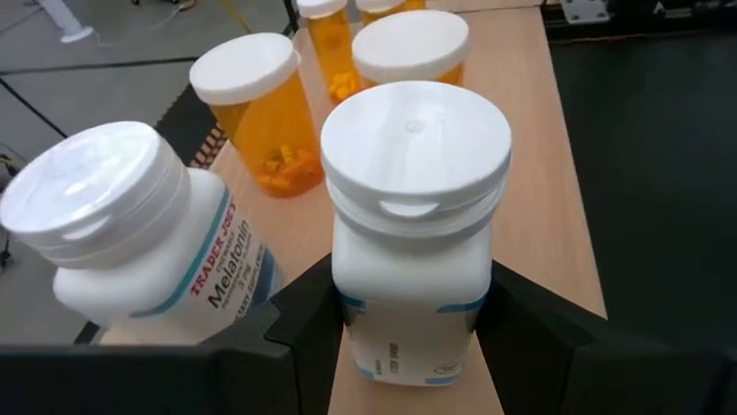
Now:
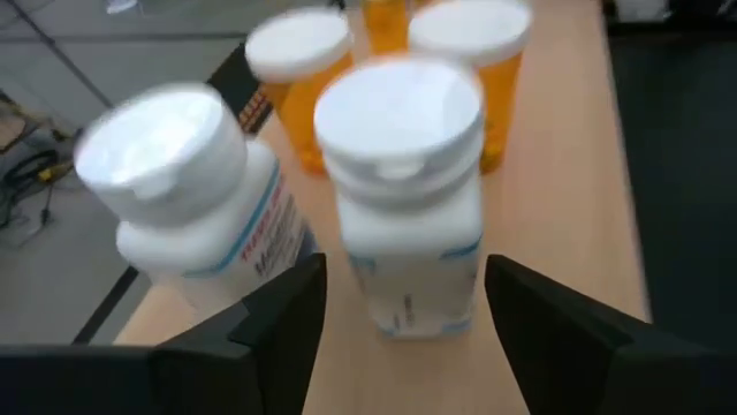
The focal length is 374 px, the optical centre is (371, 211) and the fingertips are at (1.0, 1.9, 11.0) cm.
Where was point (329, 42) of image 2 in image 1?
[276, 62]
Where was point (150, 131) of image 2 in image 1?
[79, 171]
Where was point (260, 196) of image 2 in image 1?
[208, 227]
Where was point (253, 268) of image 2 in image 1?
[207, 301]
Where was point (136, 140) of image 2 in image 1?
[64, 181]
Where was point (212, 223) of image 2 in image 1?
[156, 259]
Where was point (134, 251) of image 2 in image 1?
[73, 297]
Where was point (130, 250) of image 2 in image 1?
[69, 296]
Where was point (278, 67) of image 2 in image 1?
[224, 90]
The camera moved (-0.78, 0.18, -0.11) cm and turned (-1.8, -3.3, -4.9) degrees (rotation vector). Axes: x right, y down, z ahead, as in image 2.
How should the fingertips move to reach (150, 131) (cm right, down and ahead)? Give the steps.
Same point in image 1: (79, 171)
Lens distortion: small
Corrected for the turn = (79, 171) rotated by (1.8, 3.3, 4.9) degrees = (116, 138)
Shift in x = 116 - 150 = -34 px
Pixels from centre = 116 - 371 = -255 px
Depth = (focal length * move right - pixels from centre * move ahead) / shift = (374 * (-0.78) - (-255) * (-0.11)) / (-34) = (-291.72 - 28.05) / (-34) = -319.77 / (-34) = 9.4 cm
Right of the camera = (x - centre x) * depth / focal length = (150 - 371) * 9.4 / 374 = -5.6 cm
Down from the camera = (y - centre y) * depth / focal length = (131 - 211) * 9.4 / 374 = -2.0 cm
Offset = (right, down, depth) - fingertips = (-5.6, -2.0, 9.4) - (1.0, 1.9, 11.0) = (-6.6, -3.9, -1.6) cm
Between the fingers? no
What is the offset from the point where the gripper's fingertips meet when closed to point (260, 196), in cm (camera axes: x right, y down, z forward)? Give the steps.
Same point in image 1: (208, 227)
Lens distortion: small
Corrected for the turn = (208, 227) rotated by (1.8, 3.3, 4.9) degrees = (233, 202)
Shift in x = 233 - 260 = -27 px
Pixels from centre = 233 - 371 = -138 px
Depth = (focal length * move right - pixels from centre * move ahead) / shift = (374 * (-0.78) - (-138) * (-0.11)) / (-27) = (-291.72 - 15.18) / (-27) = -306.9 / (-27) = 11.4 cm
Right of the camera = (x - centre x) * depth / focal length = (260 - 371) * 11.4 / 374 = -3.4 cm
Down from the camera = (y - centre y) * depth / focal length = (196 - 211) * 11.4 / 374 = -0.5 cm
Offset = (right, down, depth) - fingertips = (-3.4, -0.5, 11.4) - (1.0, 1.9, 11.0) = (-4.4, -2.4, 0.4) cm
Between the fingers? no
